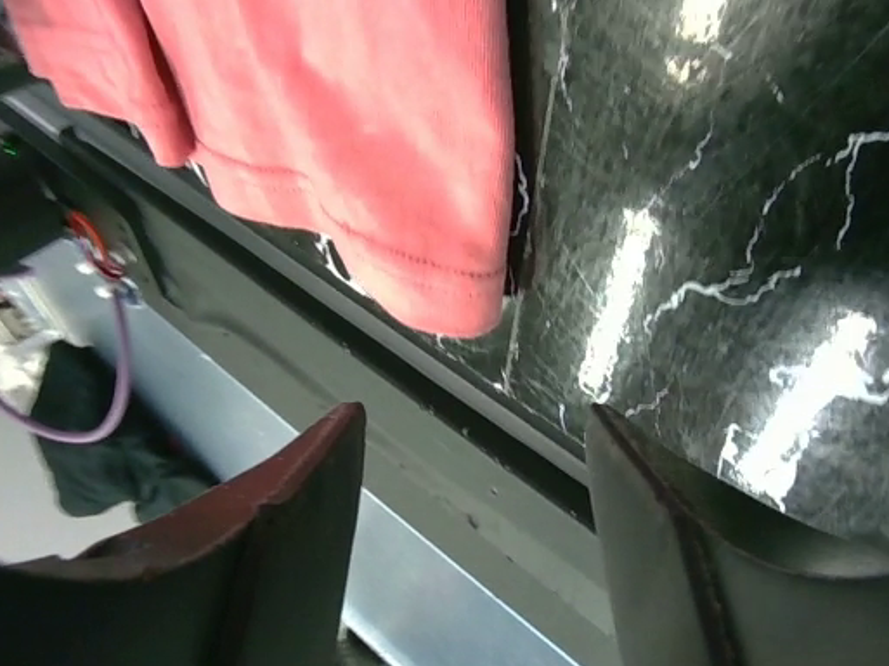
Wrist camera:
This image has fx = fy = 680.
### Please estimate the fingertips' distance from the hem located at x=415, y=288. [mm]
43 millimetres.

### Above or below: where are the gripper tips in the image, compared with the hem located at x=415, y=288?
Below.

